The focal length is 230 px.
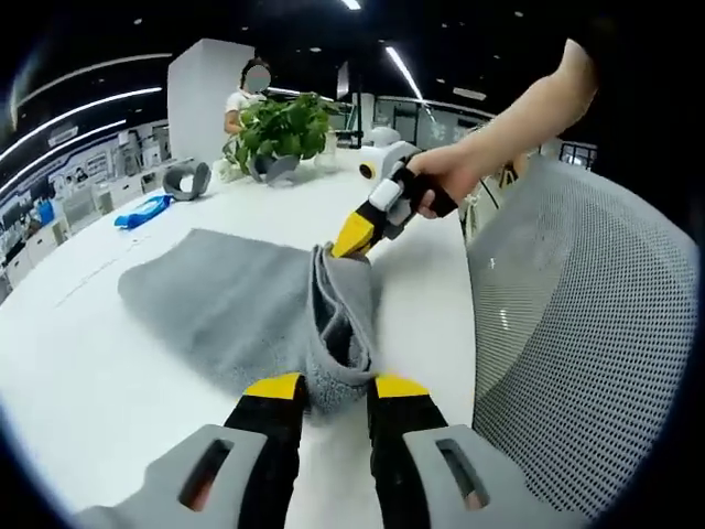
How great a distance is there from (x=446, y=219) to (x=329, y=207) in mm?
241

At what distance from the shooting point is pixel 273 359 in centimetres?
14.4

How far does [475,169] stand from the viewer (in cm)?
22.9

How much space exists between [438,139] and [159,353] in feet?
22.46

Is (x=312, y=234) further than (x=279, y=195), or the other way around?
(x=279, y=195)

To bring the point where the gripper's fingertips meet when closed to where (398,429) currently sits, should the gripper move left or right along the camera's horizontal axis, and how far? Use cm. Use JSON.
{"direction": "right", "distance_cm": 2.0}

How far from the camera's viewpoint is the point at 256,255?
0.867 ft

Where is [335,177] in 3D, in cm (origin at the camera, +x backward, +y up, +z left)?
(-70.8, 28.8, 3.2)

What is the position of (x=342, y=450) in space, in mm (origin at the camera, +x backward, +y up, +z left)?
(-111, -111, 2)

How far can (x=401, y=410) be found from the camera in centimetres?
7.2

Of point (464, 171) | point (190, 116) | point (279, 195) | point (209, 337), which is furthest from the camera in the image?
point (190, 116)

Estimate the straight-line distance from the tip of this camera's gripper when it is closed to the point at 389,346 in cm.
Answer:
7.2

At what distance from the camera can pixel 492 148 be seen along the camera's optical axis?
209 mm

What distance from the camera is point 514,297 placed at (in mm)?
200

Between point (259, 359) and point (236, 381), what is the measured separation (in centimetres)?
2.4

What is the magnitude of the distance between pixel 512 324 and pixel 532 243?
108 mm

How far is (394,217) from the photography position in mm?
247

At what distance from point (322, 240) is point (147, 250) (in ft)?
1.06

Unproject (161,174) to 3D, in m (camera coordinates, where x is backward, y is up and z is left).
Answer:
(-2.725, 1.543, 3.044)

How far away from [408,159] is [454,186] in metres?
0.07

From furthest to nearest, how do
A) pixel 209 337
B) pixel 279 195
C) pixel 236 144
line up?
pixel 236 144
pixel 279 195
pixel 209 337

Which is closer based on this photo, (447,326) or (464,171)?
(447,326)

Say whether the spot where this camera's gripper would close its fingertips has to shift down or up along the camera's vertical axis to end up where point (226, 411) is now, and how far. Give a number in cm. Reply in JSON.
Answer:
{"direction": "down", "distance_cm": 4.9}

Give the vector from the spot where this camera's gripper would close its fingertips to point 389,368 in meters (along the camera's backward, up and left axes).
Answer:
(-0.041, -0.027, -0.036)

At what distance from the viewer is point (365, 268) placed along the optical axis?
227 millimetres

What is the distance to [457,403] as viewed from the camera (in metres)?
0.14
